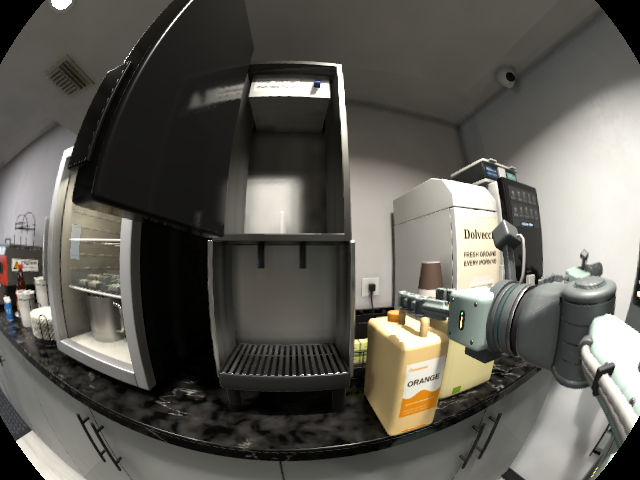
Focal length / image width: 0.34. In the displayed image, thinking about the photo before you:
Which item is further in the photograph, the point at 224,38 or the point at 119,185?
the point at 224,38

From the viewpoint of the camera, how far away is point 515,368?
0.361 m

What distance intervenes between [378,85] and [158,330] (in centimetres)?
127.0

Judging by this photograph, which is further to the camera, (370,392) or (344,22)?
(344,22)

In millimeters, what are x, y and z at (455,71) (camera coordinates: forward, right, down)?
(662, 622, -773)

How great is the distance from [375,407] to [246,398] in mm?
286

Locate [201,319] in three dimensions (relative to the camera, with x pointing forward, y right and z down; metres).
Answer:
(0.666, -0.419, 0.281)

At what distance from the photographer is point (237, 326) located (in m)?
0.480

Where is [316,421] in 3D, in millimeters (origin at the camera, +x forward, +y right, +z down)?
(330, -7, 357)

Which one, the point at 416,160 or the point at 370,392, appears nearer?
the point at 370,392

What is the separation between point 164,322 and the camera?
428 mm

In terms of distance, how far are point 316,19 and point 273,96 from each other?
17.06 inches

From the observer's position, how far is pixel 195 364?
514mm

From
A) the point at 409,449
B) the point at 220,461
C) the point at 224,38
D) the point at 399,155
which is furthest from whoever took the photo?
the point at 399,155

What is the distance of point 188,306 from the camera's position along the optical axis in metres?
0.577

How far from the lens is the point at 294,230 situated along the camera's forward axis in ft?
2.054

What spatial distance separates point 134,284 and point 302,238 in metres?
0.365

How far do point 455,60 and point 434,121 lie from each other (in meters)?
0.500

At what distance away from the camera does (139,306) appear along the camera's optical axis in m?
0.337

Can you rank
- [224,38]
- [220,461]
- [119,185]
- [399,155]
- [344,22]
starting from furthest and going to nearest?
[399,155] → [344,22] → [220,461] → [224,38] → [119,185]

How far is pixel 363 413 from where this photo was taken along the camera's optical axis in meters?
0.350

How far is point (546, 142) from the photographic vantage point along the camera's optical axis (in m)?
0.506

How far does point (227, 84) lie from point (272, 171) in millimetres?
352
